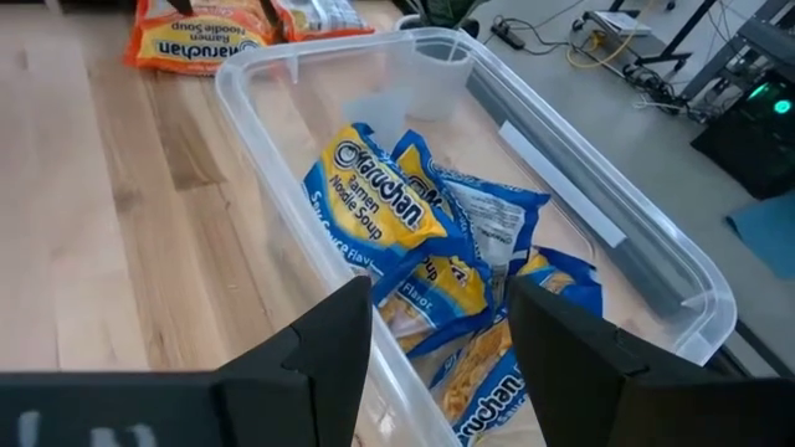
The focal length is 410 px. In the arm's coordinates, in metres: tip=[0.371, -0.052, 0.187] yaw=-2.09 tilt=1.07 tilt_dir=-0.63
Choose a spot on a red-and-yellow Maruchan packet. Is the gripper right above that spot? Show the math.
Red-and-yellow Maruchan packet: at (183, 44)
Where the gripper would land: (406, 360)
Error right in the image ~ -0.214 m
Error up in the image ~ 0.354 m
Image right, in the arm's axes = (cos(yaw), sin(yaw)) = (cos(-2.09), sin(-2.09)) = (-0.496, -0.868)
Image up, in the arm's axes = (-sin(yaw), cos(yaw)) = (0.868, -0.496)
Move = error right * image right + error up * image up = -0.214 * (-0.496, -0.868) + 0.354 * (0.868, -0.496) = (0.413, 0.010) m
Target = tip + move = (0.371, -0.052) + (0.413, 0.010) = (0.784, -0.042) m
Distance to move = sqrt(0.413**2 + 0.010**2) = 0.413 m
Lined up (within 0.02 m)? 0.413 >= 0.02, so no
